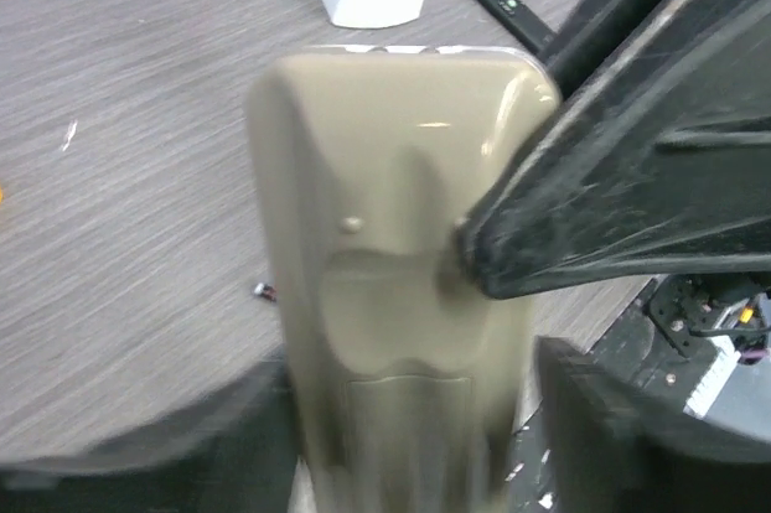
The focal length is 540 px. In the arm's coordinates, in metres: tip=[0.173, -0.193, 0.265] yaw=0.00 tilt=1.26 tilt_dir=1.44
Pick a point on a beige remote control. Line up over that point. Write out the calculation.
Beige remote control: at (392, 127)
Going straight down, the gripper lands at: (433, 343)
Error right in the picture: about -0.037 m
Error up in the picture: about 0.011 m
Picture right, in the arm's axes = (cos(yaw), sin(yaw)) = (cos(0.00), sin(0.00)) = (1.000, 0.000)
Picture up, in the arm's axes = (-sin(yaw), cos(yaw)) = (0.000, 1.000)
Move = error right * picture right + error up * picture up = -0.037 * (1.000, 0.000) + 0.011 * (0.000, 1.000) = (-0.037, 0.011) m
Goal = tip + move = (0.173, -0.193) + (-0.037, 0.011) = (0.136, -0.182) m
Length of the move = sqrt((-0.037)^2 + 0.011^2) = 0.039 m
Lined up before the move (within 0.02 m)? 0.039 >= 0.02, so no
